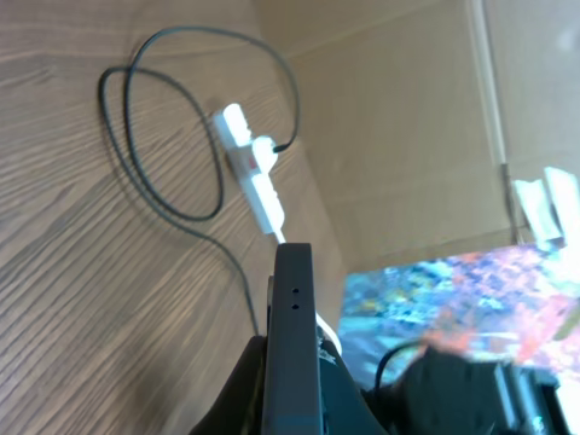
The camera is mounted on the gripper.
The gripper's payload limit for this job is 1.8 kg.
Query: Please report the distance between the lens and the spot at (251, 175).
Result: 0.588 m.
Query: Distance from point (231, 221) to the spot at (251, 175)?
Result: 0.080 m.
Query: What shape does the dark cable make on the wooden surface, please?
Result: Loose, curving loops
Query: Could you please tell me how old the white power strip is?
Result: I'm sorry, but the photo can't show how old it is.
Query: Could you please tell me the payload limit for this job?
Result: 1.8 kg
Query: Point (556, 51) or point (231, 221), farther from camera?
Result: Point (556, 51).
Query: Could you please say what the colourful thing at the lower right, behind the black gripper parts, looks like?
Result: A blue and pink patterned fabric
Query: Is point (441, 343) at less than 0.51 m from the camera? (yes/no)
Result: No.
